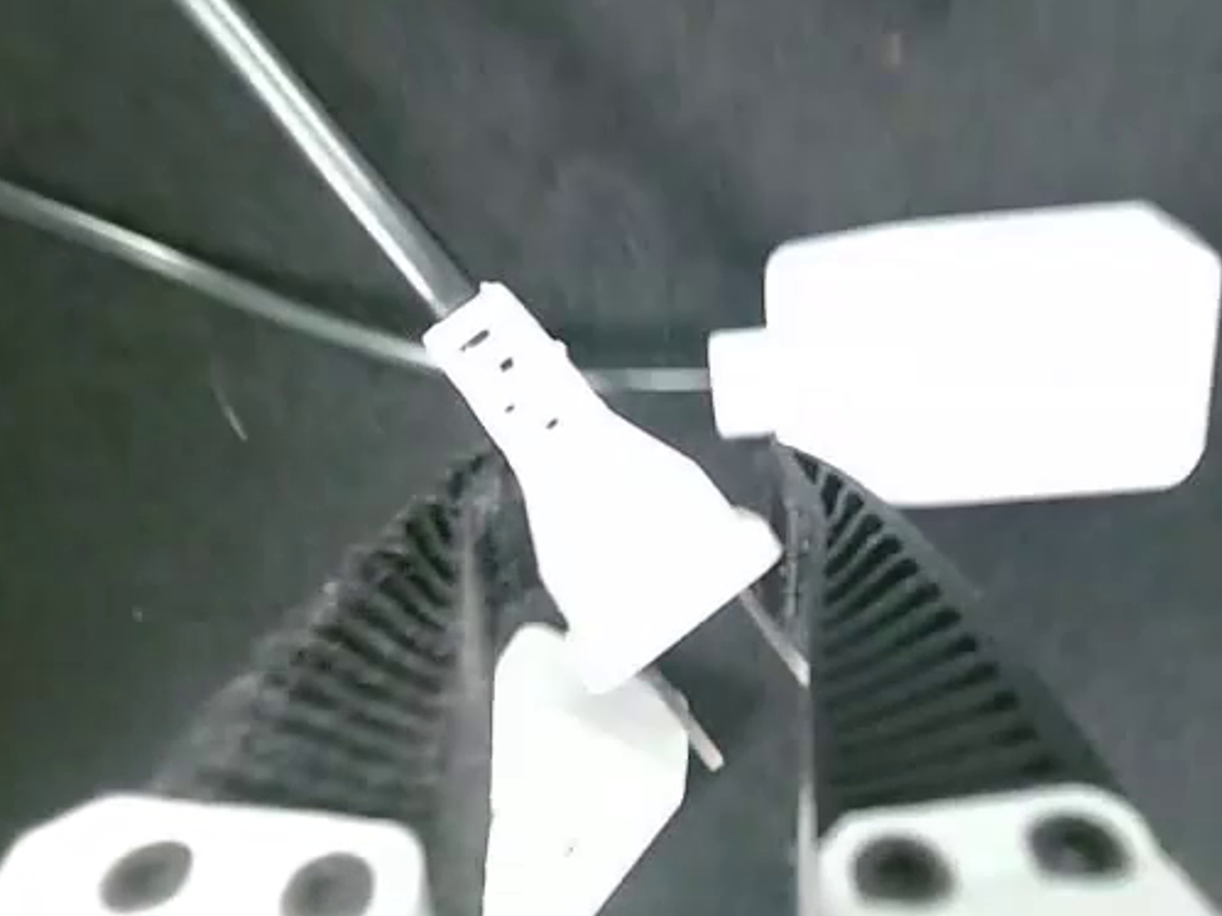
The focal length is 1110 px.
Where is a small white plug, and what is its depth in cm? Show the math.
Position in the image: (647, 549)
Endpoints: (451, 316), (694, 627)
Size in the image = √((694 - 451)² + (627 - 316)²) = 395 px
Real size ≈ 4.3 cm
Depth = focal length × real size / size in the image = 1110 × 4.3 / 395 = 12.1 cm
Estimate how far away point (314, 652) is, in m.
0.094
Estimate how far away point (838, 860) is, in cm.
7.4
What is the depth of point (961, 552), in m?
0.158
